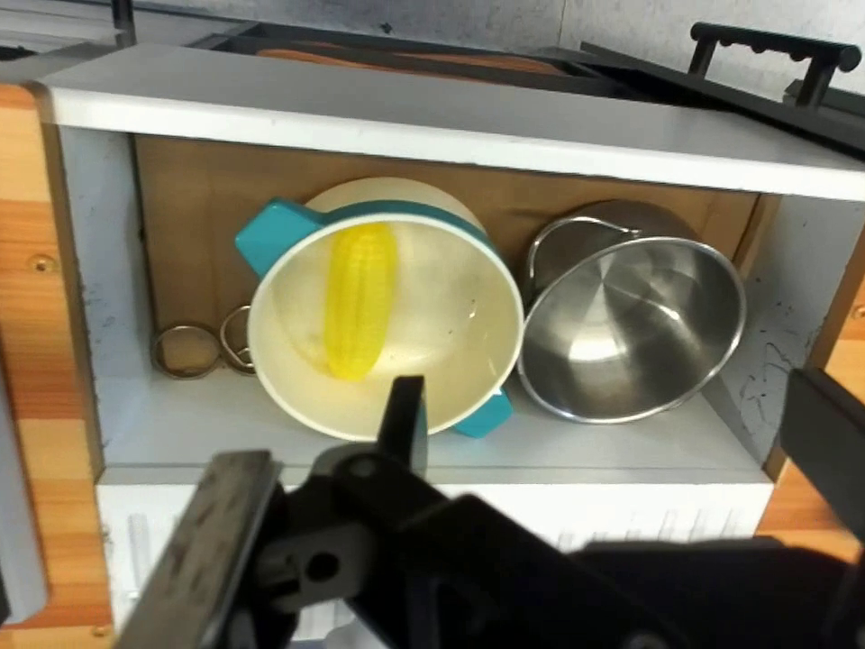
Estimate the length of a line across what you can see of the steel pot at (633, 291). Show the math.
True size ≈ 12.4 cm
Edge pixels: (624, 421), (642, 202)
Apparent size = √((642 − 624)² + (421 − 202)²) = 220 px
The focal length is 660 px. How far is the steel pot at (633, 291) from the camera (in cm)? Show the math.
Distance = focal length × true size ÷ apparent size = 660 × 12.4 ÷ 220 = 37.2 cm
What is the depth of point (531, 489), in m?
0.327
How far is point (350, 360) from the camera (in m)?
0.337
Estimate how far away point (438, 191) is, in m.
0.325
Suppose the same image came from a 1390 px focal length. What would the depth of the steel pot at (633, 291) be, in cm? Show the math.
Distance = focal length × true size ÷ apparent size = 1390 × 12.4 ÷ 220 = 78.3 cm
